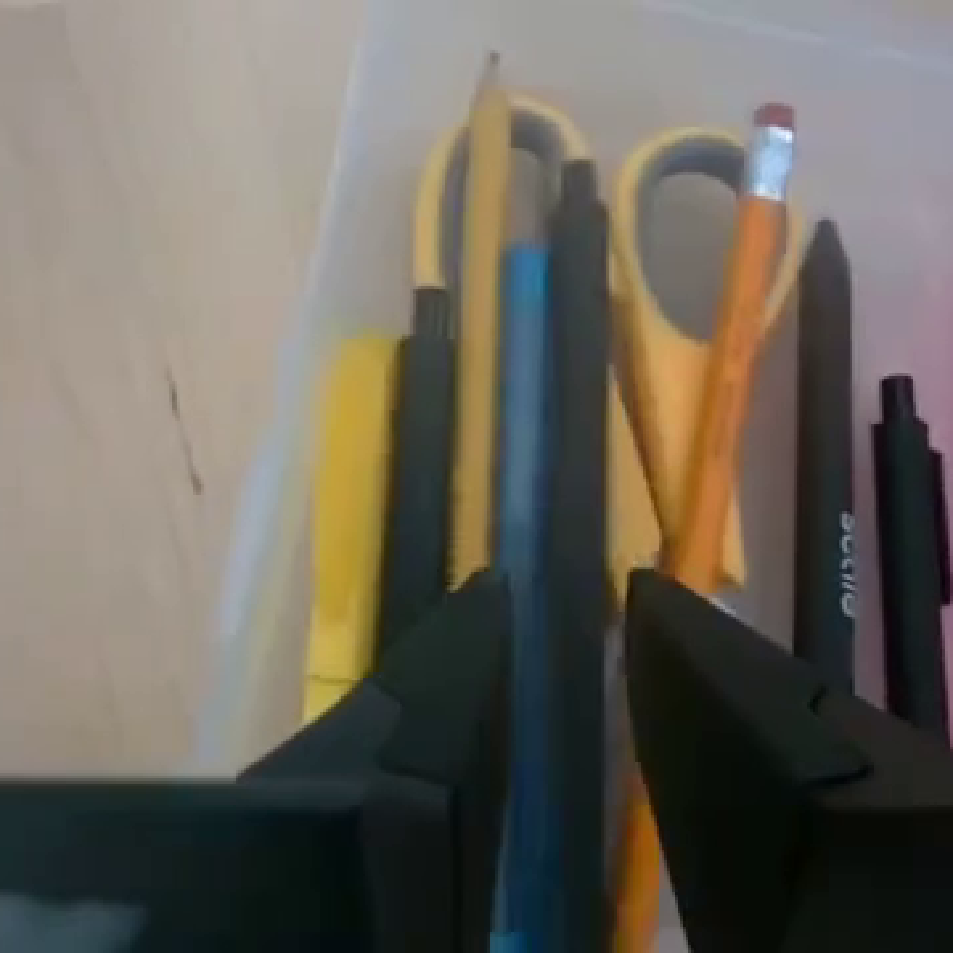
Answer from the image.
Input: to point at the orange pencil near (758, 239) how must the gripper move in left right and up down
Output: 3.8 centimeters right and 4.1 centimeters up, roughly.
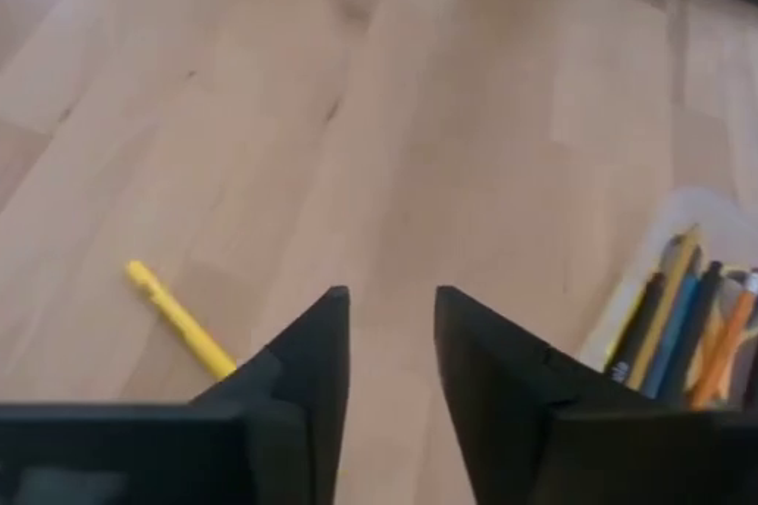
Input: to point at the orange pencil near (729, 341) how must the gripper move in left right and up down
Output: 20.4 centimeters right and 9.0 centimeters down, roughly.
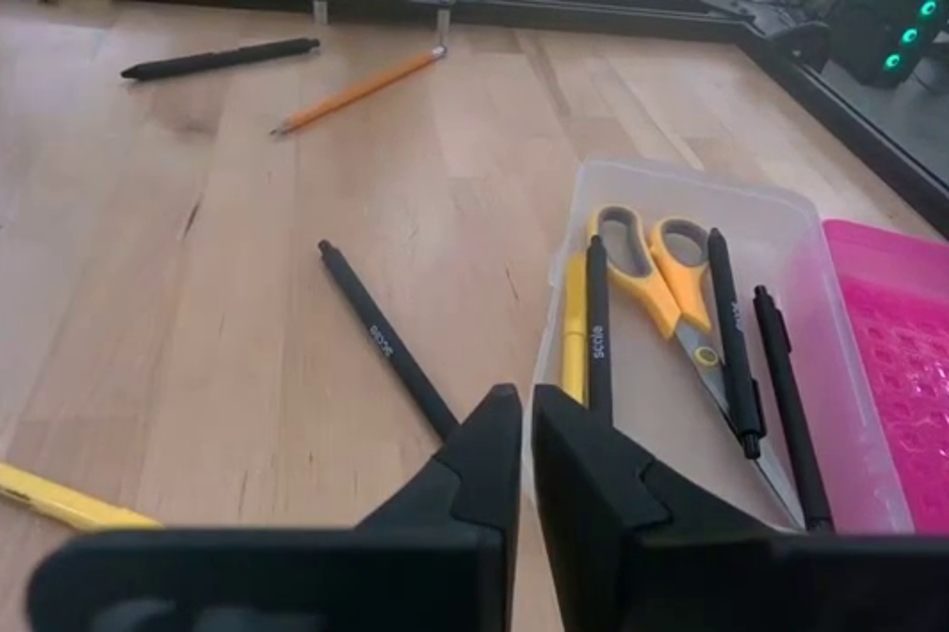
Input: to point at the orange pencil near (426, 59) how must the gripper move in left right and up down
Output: 5.1 centimeters left and 8.9 centimeters up, roughly.
